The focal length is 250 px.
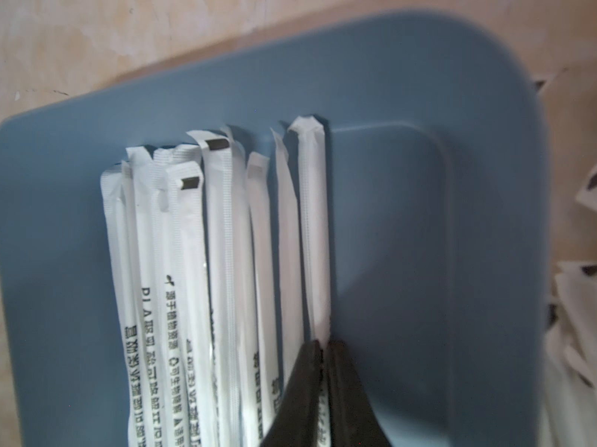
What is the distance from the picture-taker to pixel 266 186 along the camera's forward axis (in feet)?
0.35

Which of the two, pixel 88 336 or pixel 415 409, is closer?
pixel 415 409

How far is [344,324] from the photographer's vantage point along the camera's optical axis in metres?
0.10

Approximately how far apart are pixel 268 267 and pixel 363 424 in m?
0.06

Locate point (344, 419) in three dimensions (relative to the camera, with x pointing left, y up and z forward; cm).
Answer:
(-1.2, -4.6, 6.3)

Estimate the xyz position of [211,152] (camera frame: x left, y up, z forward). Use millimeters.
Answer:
(36, 27, 108)

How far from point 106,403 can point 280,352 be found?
107mm

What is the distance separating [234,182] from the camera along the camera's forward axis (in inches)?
4.16

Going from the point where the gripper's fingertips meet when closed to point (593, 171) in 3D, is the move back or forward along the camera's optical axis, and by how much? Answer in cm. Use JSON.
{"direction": "back", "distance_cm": 3.0}

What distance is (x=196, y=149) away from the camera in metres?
0.11

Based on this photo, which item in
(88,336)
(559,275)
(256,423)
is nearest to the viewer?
(559,275)

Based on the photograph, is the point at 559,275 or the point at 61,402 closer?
the point at 559,275

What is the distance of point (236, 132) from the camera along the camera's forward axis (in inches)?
4.17

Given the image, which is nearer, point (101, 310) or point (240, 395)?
point (240, 395)

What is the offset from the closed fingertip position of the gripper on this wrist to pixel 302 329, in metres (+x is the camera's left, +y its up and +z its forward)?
(0.006, 0.009, 0.010)

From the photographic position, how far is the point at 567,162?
0.222 ft

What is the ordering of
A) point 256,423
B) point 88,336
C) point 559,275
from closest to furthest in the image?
1. point 559,275
2. point 256,423
3. point 88,336

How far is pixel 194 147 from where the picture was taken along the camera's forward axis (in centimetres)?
11.2

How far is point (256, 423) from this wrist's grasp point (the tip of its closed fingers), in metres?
0.04

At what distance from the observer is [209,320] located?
0.12 meters

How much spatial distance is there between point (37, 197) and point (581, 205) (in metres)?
0.21

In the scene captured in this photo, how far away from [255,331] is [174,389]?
0.06 m

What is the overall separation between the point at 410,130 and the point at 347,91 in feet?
0.08

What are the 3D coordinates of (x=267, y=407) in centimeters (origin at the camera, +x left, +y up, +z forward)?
(1.3, -7.4, 10.9)

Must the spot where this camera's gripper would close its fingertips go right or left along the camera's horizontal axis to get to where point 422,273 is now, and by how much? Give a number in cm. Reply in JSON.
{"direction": "right", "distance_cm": 3.6}

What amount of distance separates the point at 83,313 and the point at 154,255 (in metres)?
0.05

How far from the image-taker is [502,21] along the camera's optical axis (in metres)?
0.07
